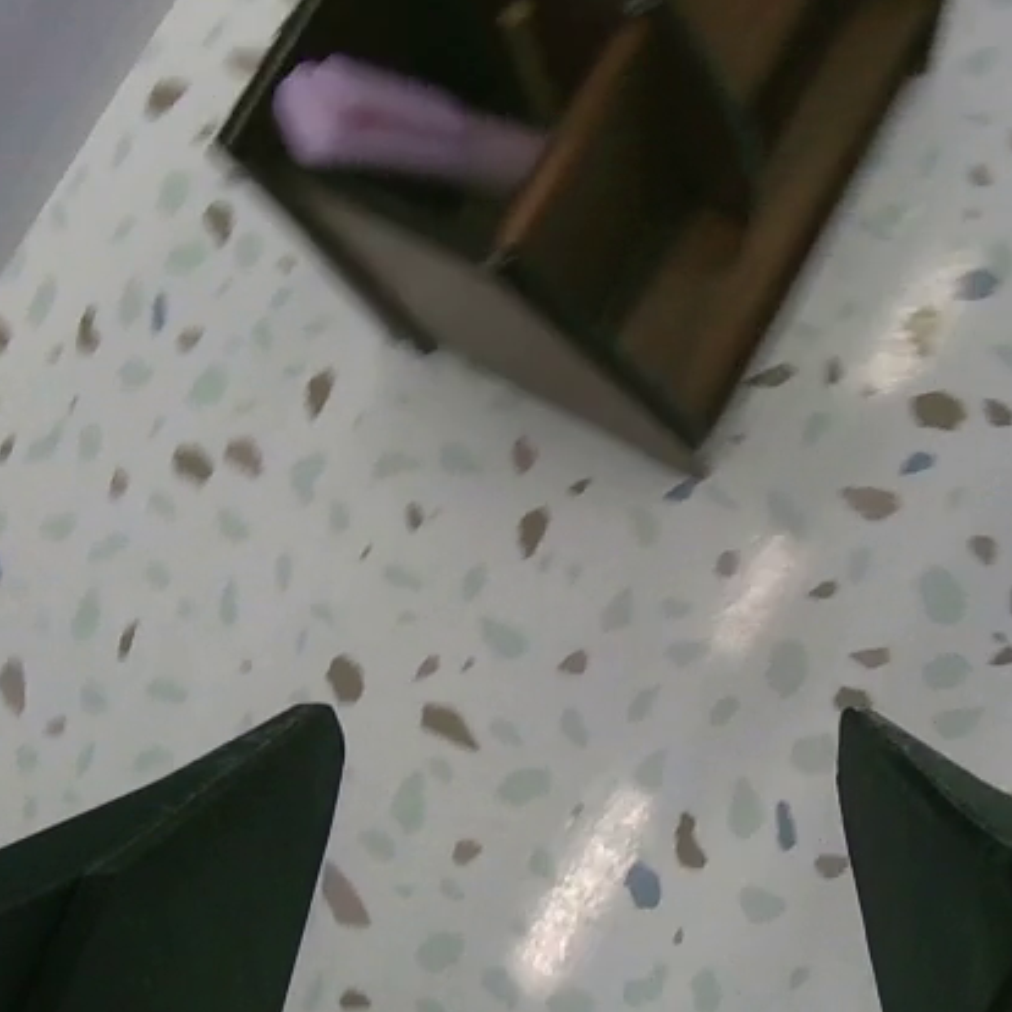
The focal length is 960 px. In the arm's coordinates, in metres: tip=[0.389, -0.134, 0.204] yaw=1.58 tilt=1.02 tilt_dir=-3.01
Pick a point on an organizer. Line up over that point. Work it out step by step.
Organizer: at (619, 289)
Going straight down, the gripper lands at: (715, 734)
Offset right in the picture ≈ -0.023 m
Offset up in the picture ≈ 0.141 m
Picture right, in the arm's axes = (cos(yaw), sin(yaw)) = (cos(1.58), sin(1.58)) = (-0.009, 1.000)
Picture up, in the arm's axes = (-sin(yaw), cos(yaw)) = (-1.000, -0.009)
Move = offset right * picture right + offset up * picture up = -0.023 * (-0.009, 1.000) + 0.141 * (-1.000, -0.009) = (-0.141, -0.024) m
Target = tip + move = (0.389, -0.134) + (-0.141, -0.024) = (0.248, -0.158) m
Length of the move = sqrt((-0.141)^2 + (-0.024)^2) = 0.143 m
Lined up before moving (within 0.02 m)? 0.143 >= 0.02, so no
